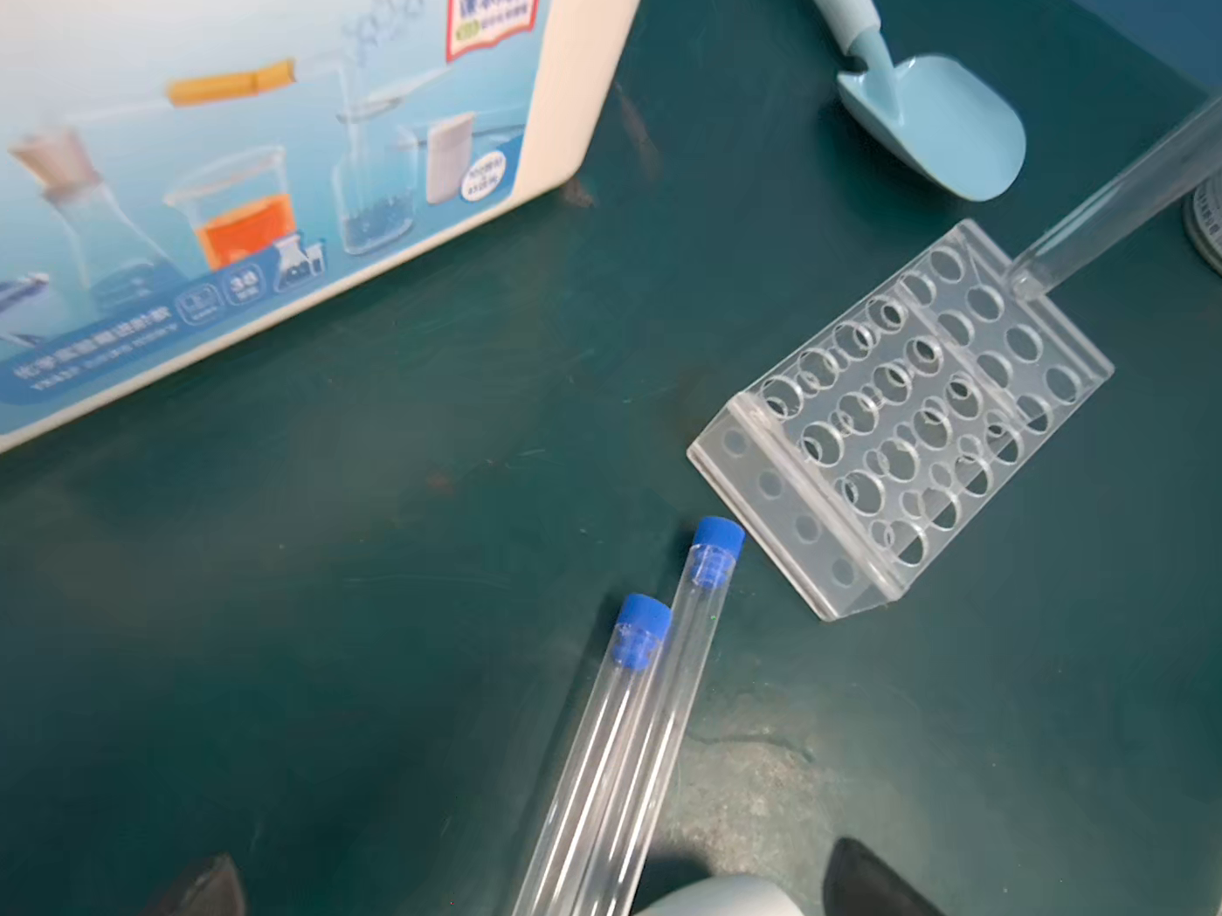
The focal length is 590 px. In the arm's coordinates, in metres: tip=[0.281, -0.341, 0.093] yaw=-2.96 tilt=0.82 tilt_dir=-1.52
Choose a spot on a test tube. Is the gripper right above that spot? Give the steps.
Test tube: at (617, 682)
Spot straight below the gripper: (482, 823)
Error right in the picture ≈ 0.040 m
Error up in the picture ≈ 0.036 m
Picture right, in the arm's axes = (cos(yaw), sin(yaw)) = (cos(-2.96), sin(-2.96)) = (-0.984, -0.181)
Picture up, in the arm's axes = (-sin(yaw), cos(yaw)) = (0.181, -0.984)
Move = error right × picture right + error up × picture up = 0.040 × (-0.984, -0.181) + 0.036 × (0.181, -0.984) = (-0.033, -0.043) m
New position = tip + move = (0.281, -0.341) + (-0.033, -0.043) = (0.248, -0.384) m
Length of the move = √((-0.033)² + (-0.043)²) = 0.054 m
Lined up (within 0.02 m)? 0.054 ≥ 0.02, so no
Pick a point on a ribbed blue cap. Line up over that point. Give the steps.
Ribbed blue cap: at (645, 616)
Spot straight below the gripper: (482, 823)
Error right in the picture ≈ 0.047 m
Error up in the picture ≈ 0.052 m
Picture right, in the arm's axes = (cos(yaw), sin(yaw)) = (cos(-2.96), sin(-2.96)) = (-0.984, -0.181)
Picture up, in the arm's axes = (-sin(yaw), cos(yaw)) = (0.181, -0.984)
Move = error right × picture right + error up × picture up = 0.047 × (-0.984, -0.181) + 0.052 × (0.181, -0.984) = (-0.037, -0.060) m
New position = tip + move = (0.281, -0.341) + (-0.037, -0.060) = (0.244, -0.401) m
Length of the move = √((-0.037)² + (-0.060)²) = 0.070 m
Lined up already (within 0.02 m)? 0.070 ≥ 0.02, so no
